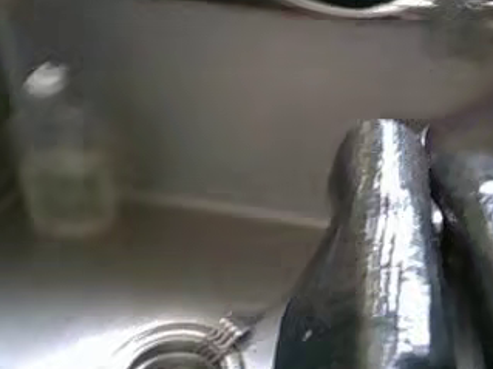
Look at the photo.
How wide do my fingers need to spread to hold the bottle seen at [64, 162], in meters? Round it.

It's about 0.08 meters across.

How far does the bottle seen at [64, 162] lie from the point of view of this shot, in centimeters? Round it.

Looks like 57 centimeters.

